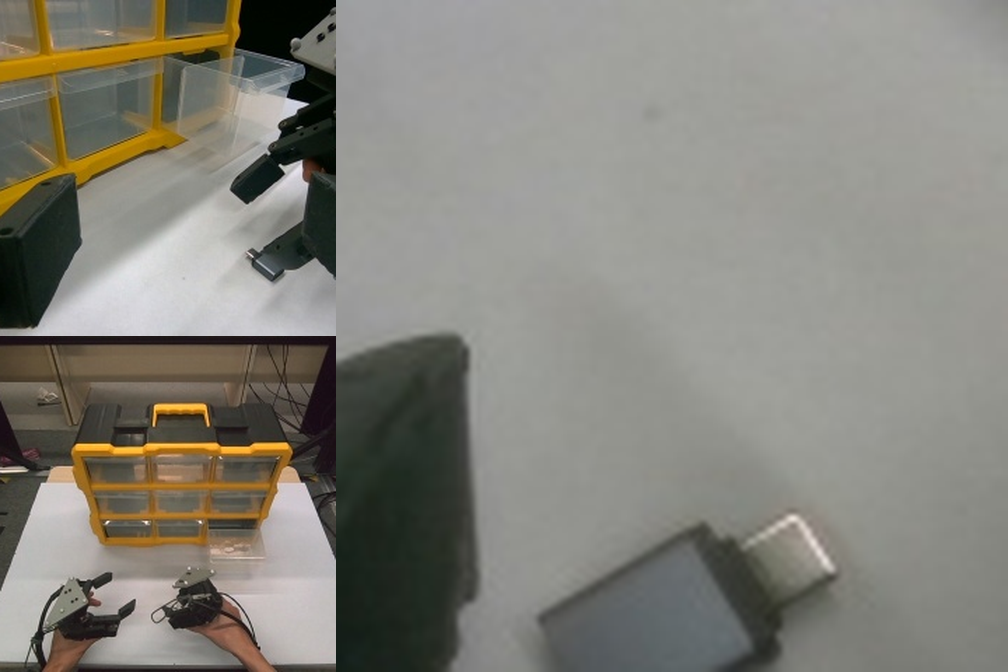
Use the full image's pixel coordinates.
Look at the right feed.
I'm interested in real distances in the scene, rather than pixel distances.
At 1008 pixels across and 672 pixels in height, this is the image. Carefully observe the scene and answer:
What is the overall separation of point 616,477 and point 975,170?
5.3cm

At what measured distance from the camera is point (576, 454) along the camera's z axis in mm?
131

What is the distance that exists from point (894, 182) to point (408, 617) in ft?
0.261

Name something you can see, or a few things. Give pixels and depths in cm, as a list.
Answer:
- small grey adapter (669, 628): 11.7 cm

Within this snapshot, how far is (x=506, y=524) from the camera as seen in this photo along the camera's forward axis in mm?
129

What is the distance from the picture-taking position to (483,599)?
12.6cm

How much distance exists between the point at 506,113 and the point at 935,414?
6.0 centimetres

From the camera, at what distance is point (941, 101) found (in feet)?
0.472

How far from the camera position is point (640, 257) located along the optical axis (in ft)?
0.456

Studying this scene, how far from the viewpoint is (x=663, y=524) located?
0.418ft

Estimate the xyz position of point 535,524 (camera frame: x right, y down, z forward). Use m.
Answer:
(-0.013, 0.019, 0.128)

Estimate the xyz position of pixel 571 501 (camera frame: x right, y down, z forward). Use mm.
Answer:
(-10, 17, 129)

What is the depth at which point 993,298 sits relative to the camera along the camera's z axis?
0.134 m

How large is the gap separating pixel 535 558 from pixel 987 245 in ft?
0.192

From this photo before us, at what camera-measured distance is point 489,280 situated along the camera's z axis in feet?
0.456
